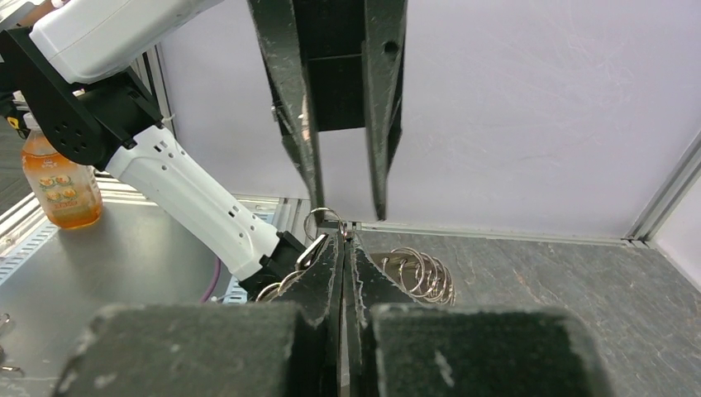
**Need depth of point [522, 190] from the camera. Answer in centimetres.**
74.9 centimeters

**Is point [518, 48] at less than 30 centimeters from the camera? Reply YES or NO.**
NO

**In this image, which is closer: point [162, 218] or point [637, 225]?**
point [162, 218]

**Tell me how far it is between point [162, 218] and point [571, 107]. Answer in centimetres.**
79.0 centimeters

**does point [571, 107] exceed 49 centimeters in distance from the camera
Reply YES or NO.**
YES

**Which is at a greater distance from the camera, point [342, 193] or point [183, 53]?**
point [342, 193]

